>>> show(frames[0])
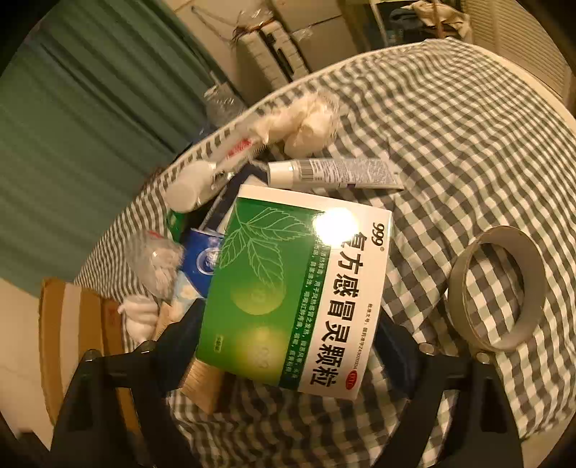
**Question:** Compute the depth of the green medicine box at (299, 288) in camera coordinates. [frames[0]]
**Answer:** 3.4 inches

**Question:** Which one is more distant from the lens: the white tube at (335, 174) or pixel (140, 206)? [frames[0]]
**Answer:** pixel (140, 206)

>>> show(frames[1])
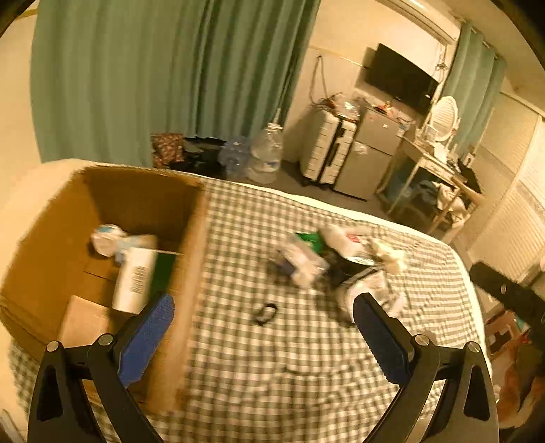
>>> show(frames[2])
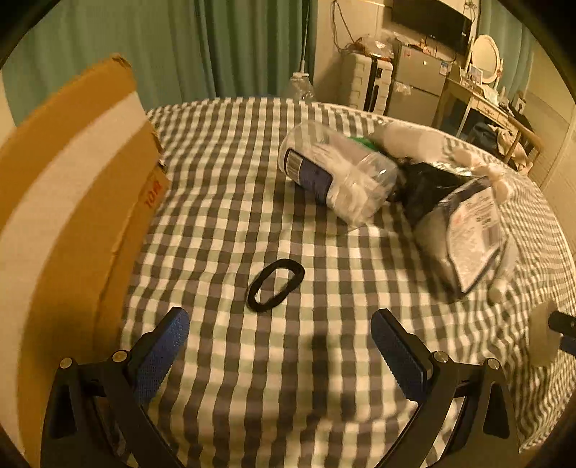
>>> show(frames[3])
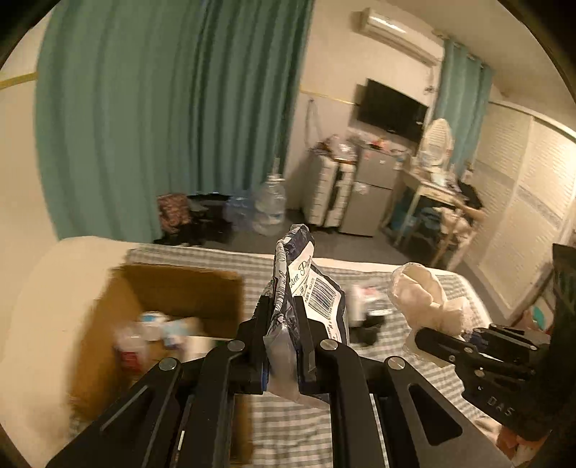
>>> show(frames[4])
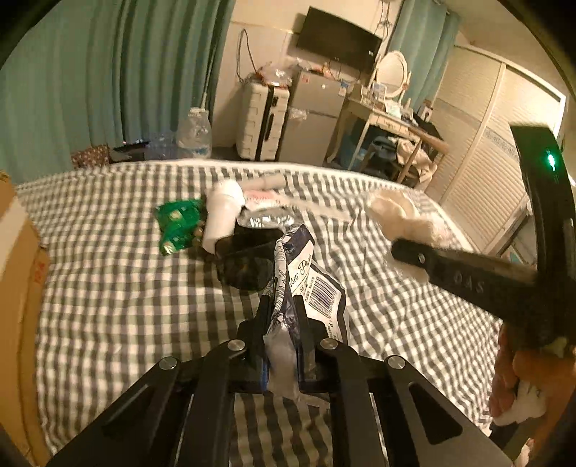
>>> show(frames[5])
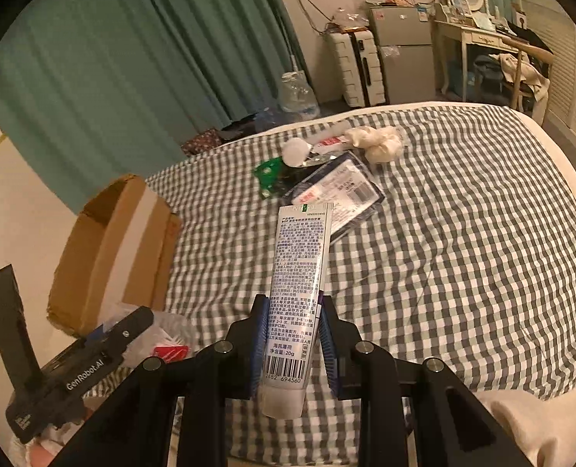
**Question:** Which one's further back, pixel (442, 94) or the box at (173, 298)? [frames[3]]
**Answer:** pixel (442, 94)

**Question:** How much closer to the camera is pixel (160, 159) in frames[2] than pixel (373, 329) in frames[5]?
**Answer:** 2.1 inches

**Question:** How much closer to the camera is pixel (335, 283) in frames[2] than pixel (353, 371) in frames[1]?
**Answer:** 4.5 inches

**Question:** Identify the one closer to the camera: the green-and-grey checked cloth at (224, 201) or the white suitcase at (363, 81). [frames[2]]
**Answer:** the green-and-grey checked cloth

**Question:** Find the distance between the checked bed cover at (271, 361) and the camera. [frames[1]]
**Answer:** 10.2 inches

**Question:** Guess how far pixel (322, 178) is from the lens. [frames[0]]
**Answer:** 6.5 inches

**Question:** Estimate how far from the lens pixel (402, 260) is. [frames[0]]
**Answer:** 5.7 inches

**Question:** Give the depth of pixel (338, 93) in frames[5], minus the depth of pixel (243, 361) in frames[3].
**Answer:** 62.4 inches

